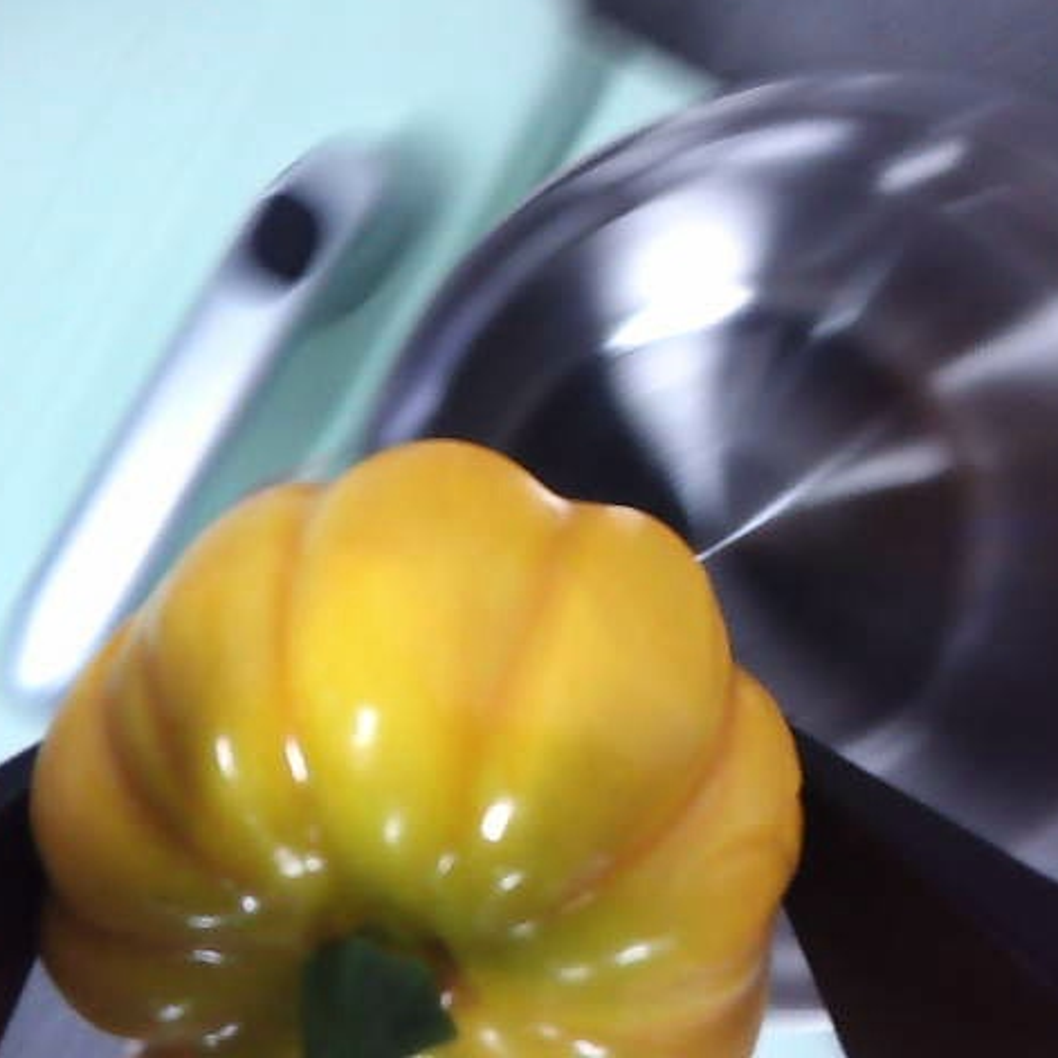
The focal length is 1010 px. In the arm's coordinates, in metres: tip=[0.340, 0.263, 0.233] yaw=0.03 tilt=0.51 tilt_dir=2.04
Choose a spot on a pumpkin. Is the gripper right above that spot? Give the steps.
Pumpkin: pixel (421, 755)
Spot straight below the gripper: (425, 759)
Error right in the image ≈ 0.008 m
Error up in the image ≈ 0.007 m
Image right, in the arm's axes = (cos(yaw), sin(yaw)) = (cos(0.03), sin(0.03)) = (1.000, 0.030)
Image up, in the arm's axes = (-sin(yaw), cos(yaw)) = (-0.030, 1.000)
Move = error right * image right + error up * image up = 0.008 * (1.000, 0.030) + 0.007 * (-0.030, 1.000) = (0.008, 0.007) m
Target = tip + move = (0.340, 0.263) + (0.008, 0.007) = (0.348, 0.270) m
Distance to move = sqrt(0.008^2 + 0.007^2) = 0.011 m
Lined up (within 0.02 m)? 0.011 < 0.02, so yes
